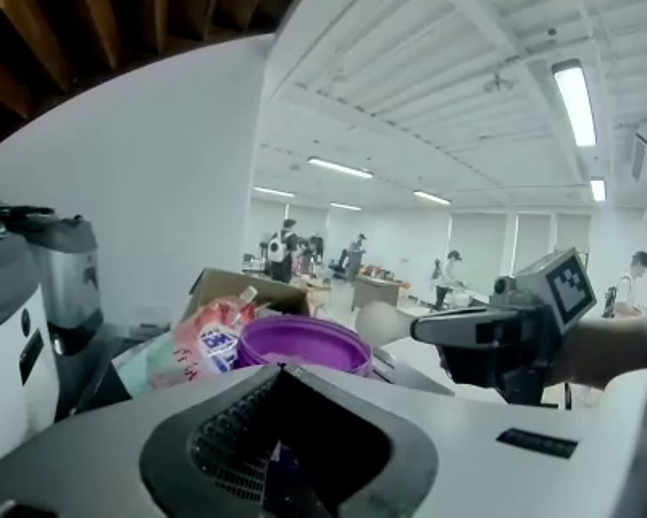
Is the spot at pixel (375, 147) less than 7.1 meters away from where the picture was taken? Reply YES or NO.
YES

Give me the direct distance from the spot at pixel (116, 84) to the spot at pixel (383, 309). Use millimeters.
Around 1648 millimeters

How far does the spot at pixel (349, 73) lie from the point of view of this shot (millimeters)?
Around 1828 millimeters

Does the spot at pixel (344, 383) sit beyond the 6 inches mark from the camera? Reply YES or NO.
NO

